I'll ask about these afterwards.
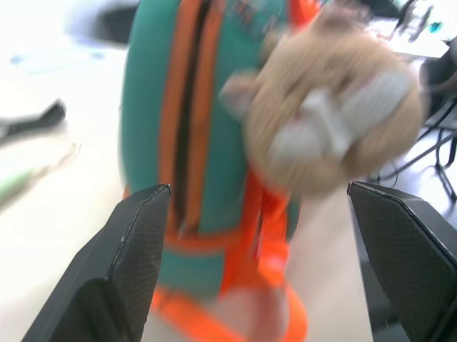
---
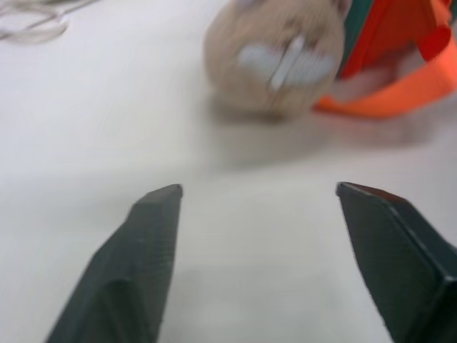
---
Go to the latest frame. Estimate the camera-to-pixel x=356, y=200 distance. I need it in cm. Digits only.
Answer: 9.0
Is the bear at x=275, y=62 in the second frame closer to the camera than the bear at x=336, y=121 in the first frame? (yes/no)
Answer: no
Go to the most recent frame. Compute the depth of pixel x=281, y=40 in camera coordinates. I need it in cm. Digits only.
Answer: 15.4
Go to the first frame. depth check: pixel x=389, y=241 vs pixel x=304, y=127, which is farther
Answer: pixel x=304, y=127
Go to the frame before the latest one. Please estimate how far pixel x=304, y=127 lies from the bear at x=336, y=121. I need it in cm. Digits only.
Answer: 1.2
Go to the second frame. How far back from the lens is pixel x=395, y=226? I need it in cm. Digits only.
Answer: 6.7
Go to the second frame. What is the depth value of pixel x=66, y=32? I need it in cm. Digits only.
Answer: 32.1
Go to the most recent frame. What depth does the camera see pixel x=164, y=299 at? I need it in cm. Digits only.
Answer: 7.8
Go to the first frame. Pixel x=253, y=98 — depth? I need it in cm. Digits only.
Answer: 11.6
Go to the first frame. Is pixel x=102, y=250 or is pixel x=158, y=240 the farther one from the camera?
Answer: pixel x=158, y=240
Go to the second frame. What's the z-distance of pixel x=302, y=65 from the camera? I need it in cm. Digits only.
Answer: 16.0
